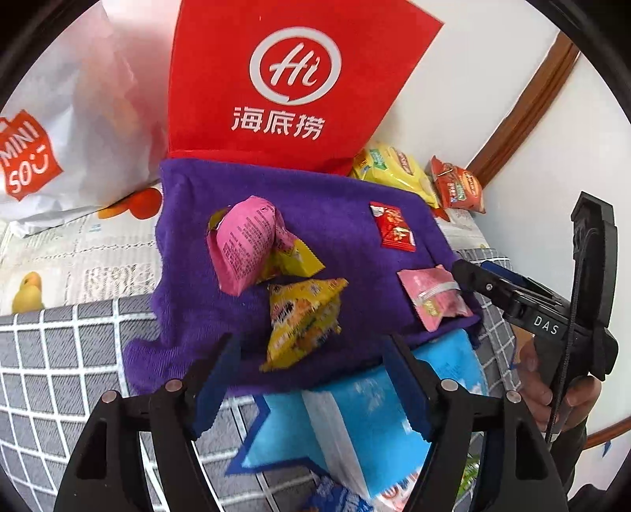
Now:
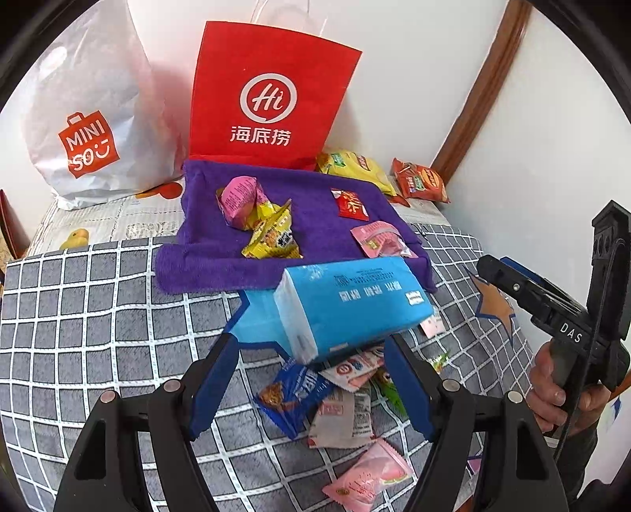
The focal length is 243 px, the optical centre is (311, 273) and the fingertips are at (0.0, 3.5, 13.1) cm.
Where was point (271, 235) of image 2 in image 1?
[307, 335]
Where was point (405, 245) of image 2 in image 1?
[462, 300]
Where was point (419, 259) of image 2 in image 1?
[473, 317]
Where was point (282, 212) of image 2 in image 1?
[325, 292]
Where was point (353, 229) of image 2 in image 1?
[402, 271]
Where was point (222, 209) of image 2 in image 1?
[218, 256]
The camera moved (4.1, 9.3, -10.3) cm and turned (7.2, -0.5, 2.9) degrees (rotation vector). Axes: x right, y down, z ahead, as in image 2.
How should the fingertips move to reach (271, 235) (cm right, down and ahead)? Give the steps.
Same point in image 1: (307, 335)
Lens distortion: small
With the camera's turn undone = (307, 335) rotated by (-7.2, 0.5, -2.9) degrees = (313, 369)
Parallax in y = 369 - 235 = 134 px
Pixels from centre = 369 - 273 = 96 px
Depth = (focal length * move down - pixels from centre * move ahead) / parallax = (243 * 9.3 - 96 * (-10.3)) / 134 = (2259.9 - (-988.8)) / 134 = 3248.7 / 134 = 24.2 cm
Right of the camera = (x - centre x) * depth / focal length = (271 - 311) * 24.2 / 243 = -4.0 cm
Down from the camera = (y - centre y) * depth / focal length = (235 - 273) * 24.2 / 243 = -3.8 cm
Offset = (right, down, depth) - fingertips = (-4.0, -3.8, 24.2) - (0.0, 3.5, 13.1) = (-4.0, -7.3, 11.1) cm
Between the fingers? no
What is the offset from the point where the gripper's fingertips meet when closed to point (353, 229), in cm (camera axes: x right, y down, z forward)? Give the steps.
Same point in image 1: (402, 271)
Lens distortion: small
With the camera's turn undone = (402, 271) rotated by (-7.2, 0.5, -2.9) degrees = (406, 297)
Parallax in y = 297 - 229 = 68 px
Pixels from centre = 297 - 273 = 24 px
Depth = (focal length * move down - pixels from centre * move ahead) / parallax = (243 * 9.3 - 24 * (-10.3)) / 68 = (2259.9 - (-247.2)) / 68 = 2507.1 / 68 = 36.9 cm
Right of the camera ~ 6.6 cm
Down from the camera ~ -7.0 cm
Offset = (right, down, depth) - fingertips = (6.6, -7.0, 36.9) - (0.0, 3.5, 13.1) = (6.6, -10.5, 23.8) cm
Between the fingers? no
